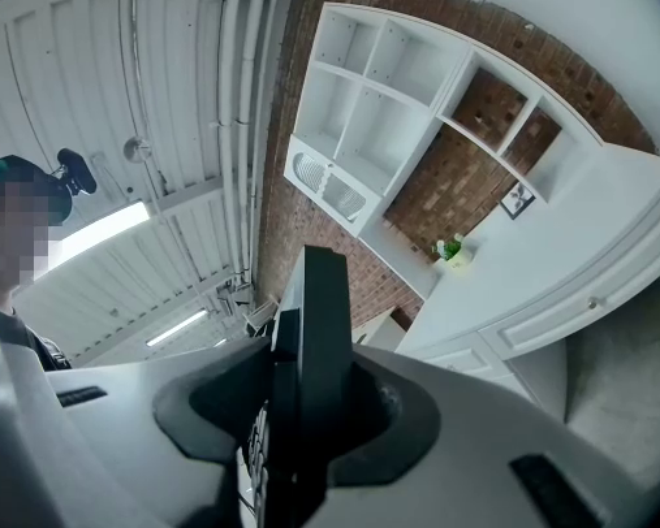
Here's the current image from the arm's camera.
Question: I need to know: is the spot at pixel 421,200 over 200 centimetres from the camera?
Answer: No

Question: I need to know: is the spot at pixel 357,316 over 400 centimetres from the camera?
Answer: No

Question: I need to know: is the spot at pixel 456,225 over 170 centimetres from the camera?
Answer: No

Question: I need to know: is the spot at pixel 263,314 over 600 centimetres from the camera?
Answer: No

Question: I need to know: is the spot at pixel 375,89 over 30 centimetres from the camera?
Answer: Yes

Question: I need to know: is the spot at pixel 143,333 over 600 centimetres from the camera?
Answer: No

